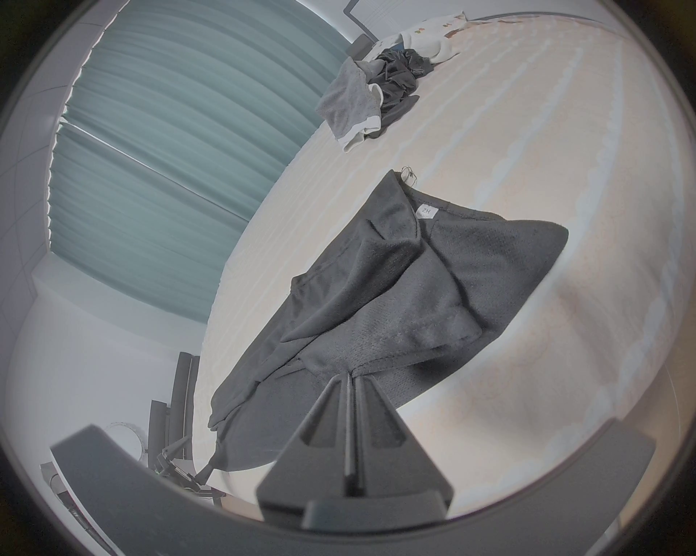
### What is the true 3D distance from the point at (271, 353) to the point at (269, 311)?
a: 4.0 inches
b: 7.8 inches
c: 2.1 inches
a

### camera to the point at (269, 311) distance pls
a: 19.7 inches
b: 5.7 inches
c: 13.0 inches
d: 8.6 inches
c

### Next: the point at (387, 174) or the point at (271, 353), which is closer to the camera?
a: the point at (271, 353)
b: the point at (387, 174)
b

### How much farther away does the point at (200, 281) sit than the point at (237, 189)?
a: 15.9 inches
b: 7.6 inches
a

